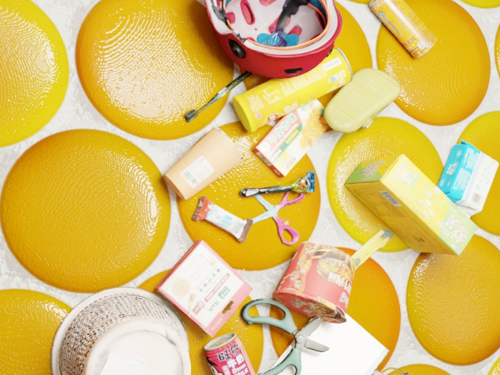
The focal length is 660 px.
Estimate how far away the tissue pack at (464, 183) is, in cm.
132.8
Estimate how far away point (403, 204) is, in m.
1.188
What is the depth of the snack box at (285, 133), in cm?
121.9
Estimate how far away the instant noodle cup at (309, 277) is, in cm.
117.0
